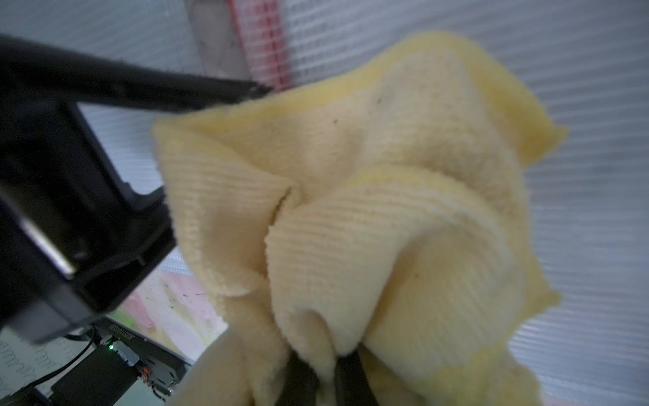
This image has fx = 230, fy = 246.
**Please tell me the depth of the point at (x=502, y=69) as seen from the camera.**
6.0 cm

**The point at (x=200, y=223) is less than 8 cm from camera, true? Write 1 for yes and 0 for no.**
1

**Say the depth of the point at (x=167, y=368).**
25.8 cm

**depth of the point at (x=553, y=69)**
5.9 cm

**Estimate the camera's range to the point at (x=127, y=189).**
7.5 cm

